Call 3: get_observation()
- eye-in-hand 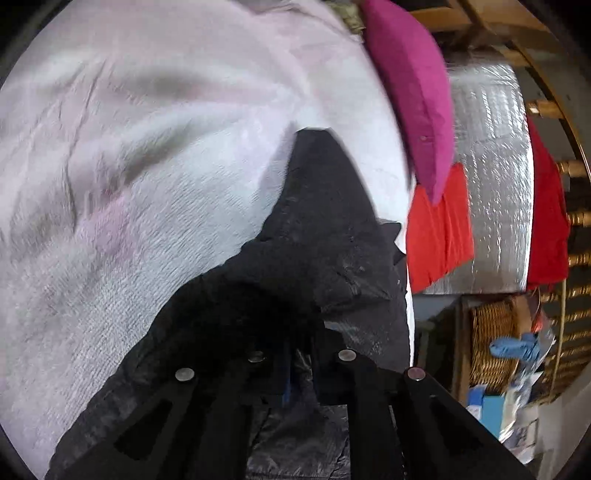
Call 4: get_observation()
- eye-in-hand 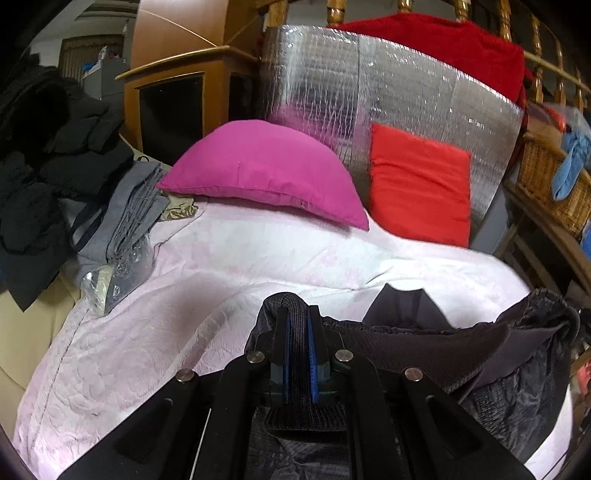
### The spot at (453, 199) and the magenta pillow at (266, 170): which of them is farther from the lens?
The spot at (453, 199).

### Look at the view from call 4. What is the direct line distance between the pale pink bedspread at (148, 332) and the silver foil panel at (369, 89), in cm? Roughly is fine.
82 centimetres.

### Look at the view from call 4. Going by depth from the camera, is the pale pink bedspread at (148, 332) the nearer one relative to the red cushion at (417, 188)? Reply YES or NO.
YES.

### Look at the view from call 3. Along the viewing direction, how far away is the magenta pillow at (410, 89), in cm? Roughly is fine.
26 centimetres.

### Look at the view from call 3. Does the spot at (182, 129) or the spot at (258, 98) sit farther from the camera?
The spot at (258, 98).

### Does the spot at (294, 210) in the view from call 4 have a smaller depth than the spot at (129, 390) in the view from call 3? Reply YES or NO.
NO.

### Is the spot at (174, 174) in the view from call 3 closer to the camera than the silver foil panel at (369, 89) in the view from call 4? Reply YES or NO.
YES.

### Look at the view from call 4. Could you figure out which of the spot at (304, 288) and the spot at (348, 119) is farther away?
The spot at (348, 119).

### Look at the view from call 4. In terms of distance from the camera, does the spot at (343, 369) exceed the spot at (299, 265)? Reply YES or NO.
NO.

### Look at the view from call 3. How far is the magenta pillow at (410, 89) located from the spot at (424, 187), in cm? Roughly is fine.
18 centimetres.

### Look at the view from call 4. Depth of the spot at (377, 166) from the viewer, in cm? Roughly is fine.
62 centimetres.

